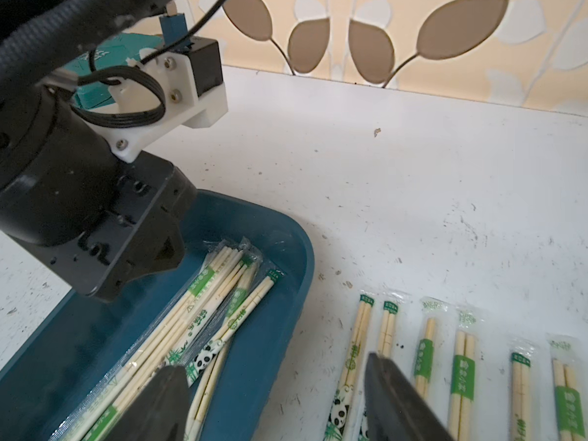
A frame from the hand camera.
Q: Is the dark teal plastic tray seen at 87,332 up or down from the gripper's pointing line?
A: Down
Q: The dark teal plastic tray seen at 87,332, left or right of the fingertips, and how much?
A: 15.1 centimetres left
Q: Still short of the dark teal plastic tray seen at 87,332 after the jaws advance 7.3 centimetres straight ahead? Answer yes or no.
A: Yes
